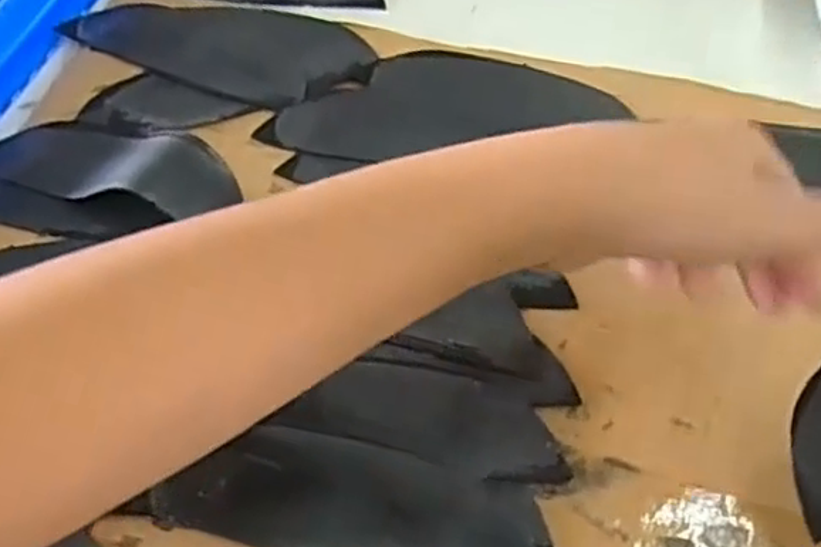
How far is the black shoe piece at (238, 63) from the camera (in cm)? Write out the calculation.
Edge pixels: (62, 24), (368, 75)
Actual size ≈ 15.7 cm
Apparent size = √((368 - 62)² + (75 - 24)²) = 310 px
Focal length ≈ 900 px
Depth = focal length · actual size / apparent size = 900 · 15.7 / 310 = 45.6 cm
